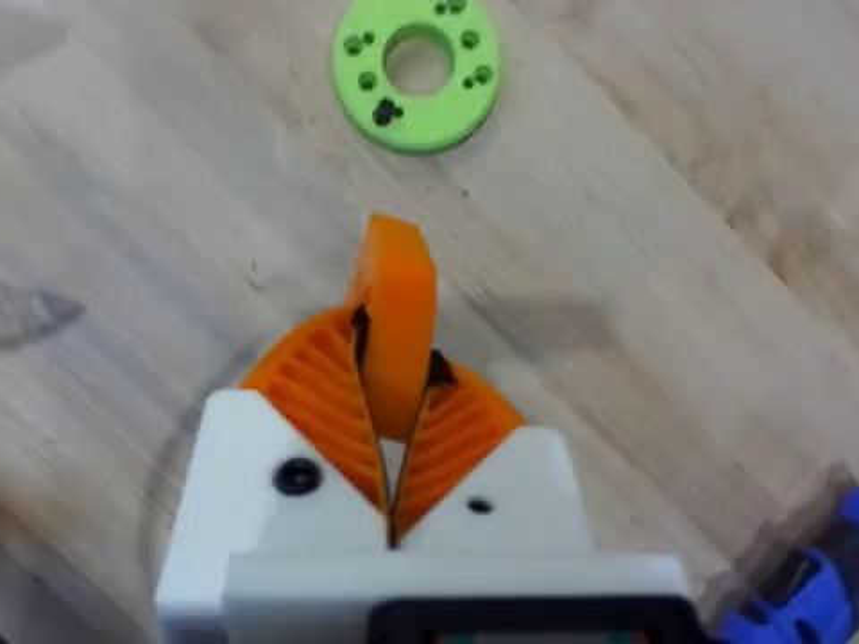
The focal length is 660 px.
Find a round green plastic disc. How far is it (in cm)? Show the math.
Position in the image: (417, 124)
Endpoints: (333, 76), (500, 76)
Size in the image = 500 - 333 = 167 px
Actual size ~ 8.5 cm
Distance from the camera = focal length * actual size / size in the image = 660 * 8.5 / 167 = 33.6 cm
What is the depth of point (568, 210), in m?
0.363
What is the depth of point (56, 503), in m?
0.358
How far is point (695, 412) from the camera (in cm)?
37.4
